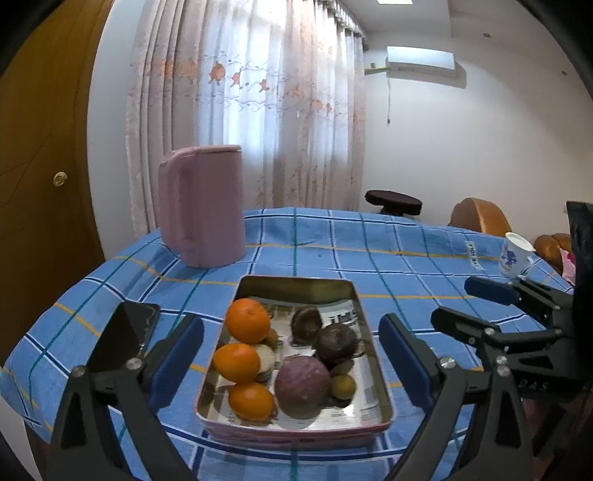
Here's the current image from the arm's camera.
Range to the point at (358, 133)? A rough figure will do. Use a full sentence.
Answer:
The z-distance from the camera to the point at (358, 133) is 85 in.
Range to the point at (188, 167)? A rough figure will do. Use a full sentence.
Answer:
The z-distance from the camera to the point at (188, 167) is 12 in.
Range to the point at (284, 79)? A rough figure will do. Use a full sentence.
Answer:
The z-distance from the camera to the point at (284, 79) is 46 in.
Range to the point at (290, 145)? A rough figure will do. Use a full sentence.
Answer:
The z-distance from the camera to the point at (290, 145) is 54 in.
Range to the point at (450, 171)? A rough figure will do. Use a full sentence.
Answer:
The z-distance from the camera to the point at (450, 171) is 76 in.
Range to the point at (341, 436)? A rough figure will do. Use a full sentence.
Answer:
The z-distance from the camera to the point at (341, 436) is 5 in.
